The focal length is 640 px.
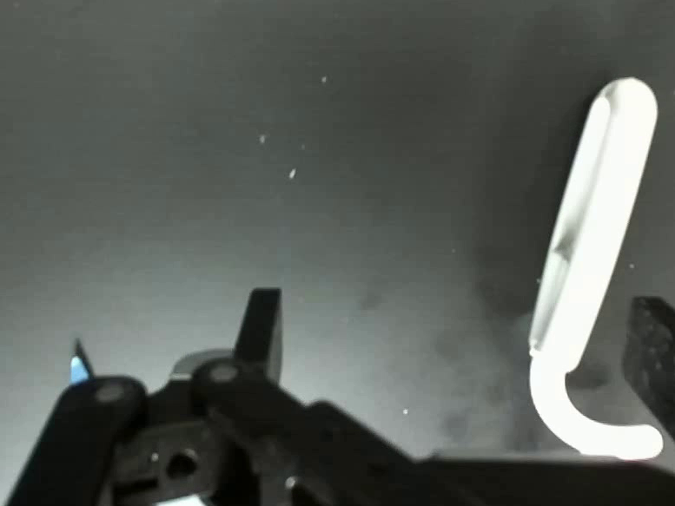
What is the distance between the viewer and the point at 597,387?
0.735 feet

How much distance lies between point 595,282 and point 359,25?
0.310 ft

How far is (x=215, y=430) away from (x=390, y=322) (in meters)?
0.107

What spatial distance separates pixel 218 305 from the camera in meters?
0.206

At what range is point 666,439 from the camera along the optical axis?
9.16 inches

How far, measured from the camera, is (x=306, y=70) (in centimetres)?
17.2

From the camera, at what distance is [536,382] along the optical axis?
199 mm

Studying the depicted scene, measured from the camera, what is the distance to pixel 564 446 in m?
0.236

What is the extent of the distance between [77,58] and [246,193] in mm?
58

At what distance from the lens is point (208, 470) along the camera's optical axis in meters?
0.117

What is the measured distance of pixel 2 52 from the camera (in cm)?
16.8

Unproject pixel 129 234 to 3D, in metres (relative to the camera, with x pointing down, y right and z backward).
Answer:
(-0.006, -0.063, -0.194)

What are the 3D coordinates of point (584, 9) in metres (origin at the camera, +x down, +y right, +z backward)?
(-0.064, 0.065, -0.167)

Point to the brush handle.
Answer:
(597,233)

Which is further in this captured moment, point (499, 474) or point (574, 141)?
point (574, 141)

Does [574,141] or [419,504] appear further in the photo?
[574,141]

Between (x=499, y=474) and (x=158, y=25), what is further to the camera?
(x=158, y=25)
